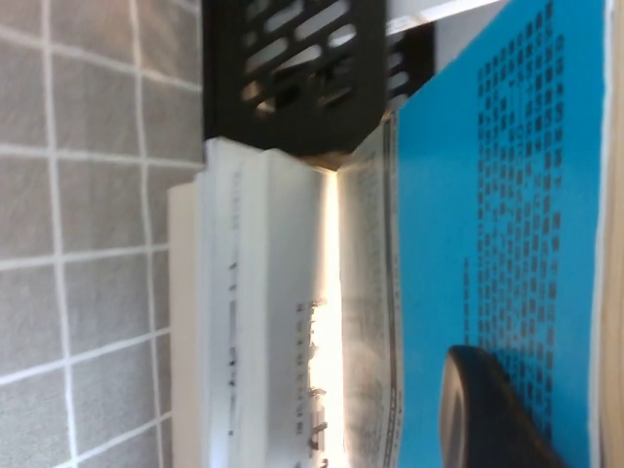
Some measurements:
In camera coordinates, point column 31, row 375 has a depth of 22.8 centimeters.
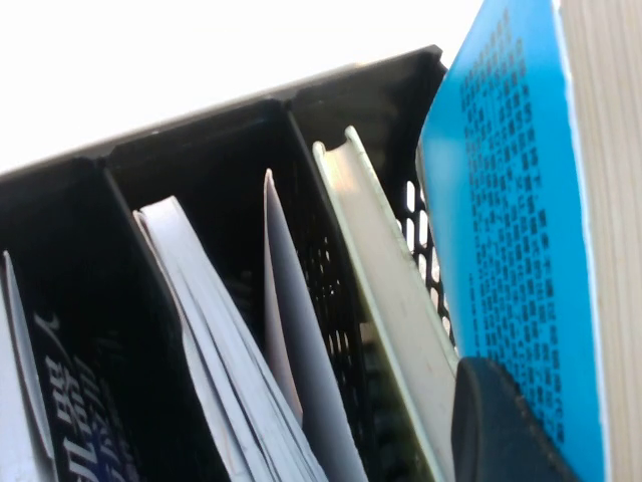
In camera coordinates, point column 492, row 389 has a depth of 9.5 centimeters.
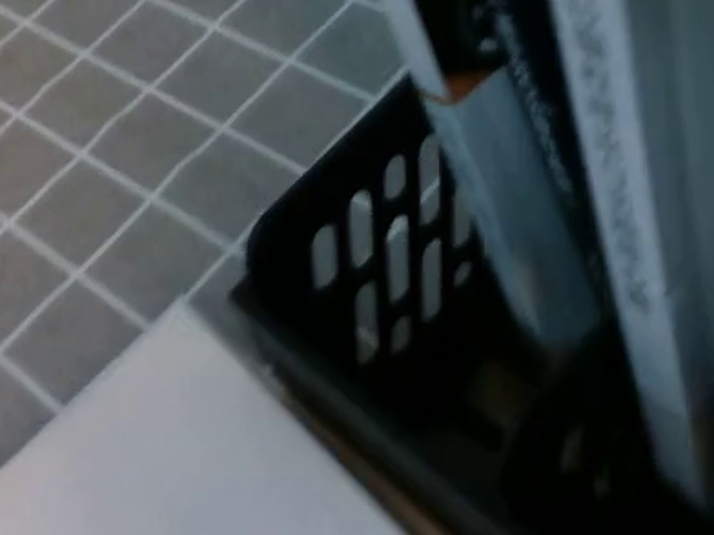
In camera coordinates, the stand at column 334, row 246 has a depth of 27.5 centimeters.
